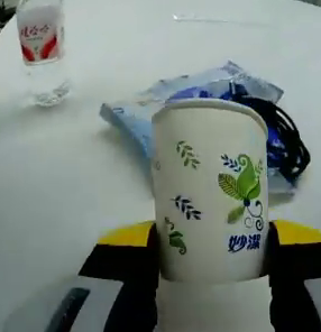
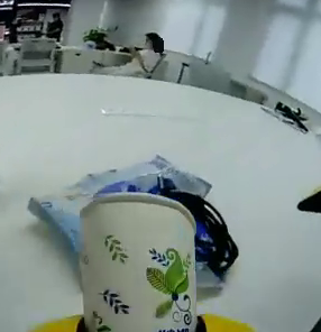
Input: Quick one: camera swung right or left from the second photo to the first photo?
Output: left
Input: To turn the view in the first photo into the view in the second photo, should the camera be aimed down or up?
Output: up
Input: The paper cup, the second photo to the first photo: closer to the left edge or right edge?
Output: right edge
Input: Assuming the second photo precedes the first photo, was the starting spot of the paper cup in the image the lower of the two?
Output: yes
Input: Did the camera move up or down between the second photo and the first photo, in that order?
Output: down
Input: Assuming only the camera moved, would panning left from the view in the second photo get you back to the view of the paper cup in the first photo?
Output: yes
